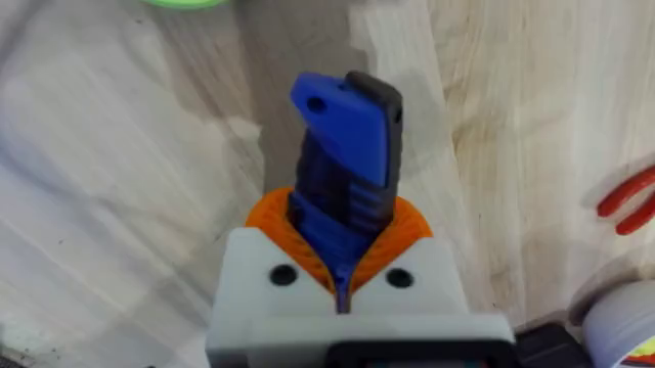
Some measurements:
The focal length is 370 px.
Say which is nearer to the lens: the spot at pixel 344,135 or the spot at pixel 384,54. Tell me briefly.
The spot at pixel 344,135 is in front.
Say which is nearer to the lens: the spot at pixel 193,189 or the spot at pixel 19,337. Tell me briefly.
The spot at pixel 193,189 is in front.
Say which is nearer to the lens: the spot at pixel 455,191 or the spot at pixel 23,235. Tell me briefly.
The spot at pixel 23,235 is in front.
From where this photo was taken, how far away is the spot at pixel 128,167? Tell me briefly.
It's about 22.6 cm away.
